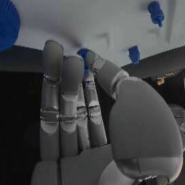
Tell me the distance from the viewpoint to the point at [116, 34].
About 11.3 cm from the camera.
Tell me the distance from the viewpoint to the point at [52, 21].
About 7.7 cm from the camera.
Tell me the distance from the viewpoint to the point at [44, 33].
About 9.0 cm from the camera.
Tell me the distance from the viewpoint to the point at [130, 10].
About 7.3 cm from the camera.
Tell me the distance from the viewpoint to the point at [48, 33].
About 9.1 cm from the camera.
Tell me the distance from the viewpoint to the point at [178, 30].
About 8.1 cm from the camera.
